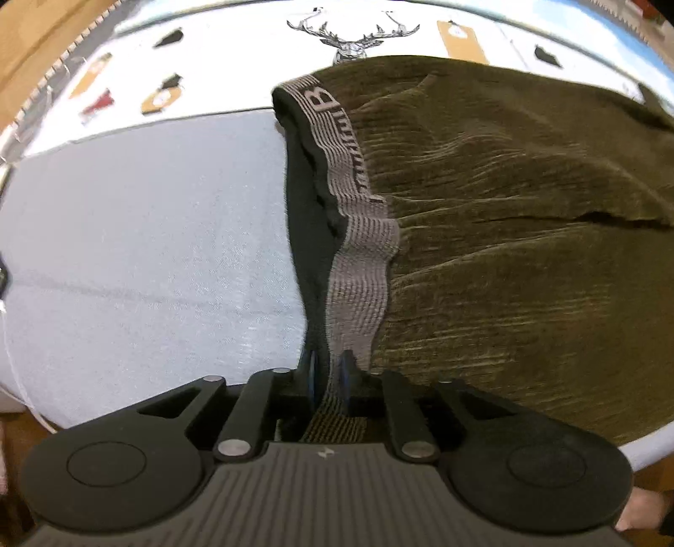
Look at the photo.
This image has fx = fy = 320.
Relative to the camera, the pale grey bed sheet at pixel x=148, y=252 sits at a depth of 249mm.
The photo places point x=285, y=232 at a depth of 246mm.
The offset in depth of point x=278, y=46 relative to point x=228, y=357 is 108mm.
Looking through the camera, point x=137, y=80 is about 335mm away.
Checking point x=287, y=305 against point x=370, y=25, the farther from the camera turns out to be point x=370, y=25.
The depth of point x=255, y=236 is 246mm.
